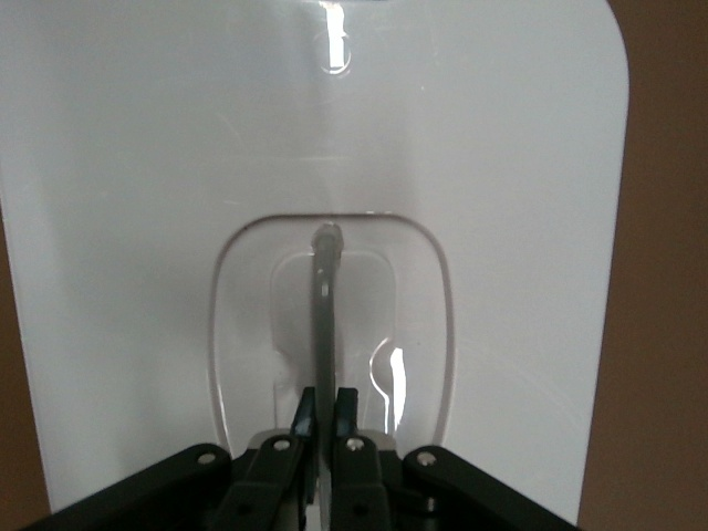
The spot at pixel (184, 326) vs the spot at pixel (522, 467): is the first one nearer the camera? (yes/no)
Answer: yes
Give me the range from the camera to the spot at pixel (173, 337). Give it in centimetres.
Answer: 17.1 cm
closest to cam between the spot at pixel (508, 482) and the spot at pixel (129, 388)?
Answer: the spot at pixel (129, 388)
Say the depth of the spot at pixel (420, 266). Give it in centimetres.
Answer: 17.9 cm
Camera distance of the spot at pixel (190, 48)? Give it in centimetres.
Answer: 20.5 cm
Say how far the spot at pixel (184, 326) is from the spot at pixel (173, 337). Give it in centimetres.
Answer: 0.6 cm
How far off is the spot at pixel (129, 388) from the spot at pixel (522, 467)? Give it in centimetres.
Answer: 21.4 cm
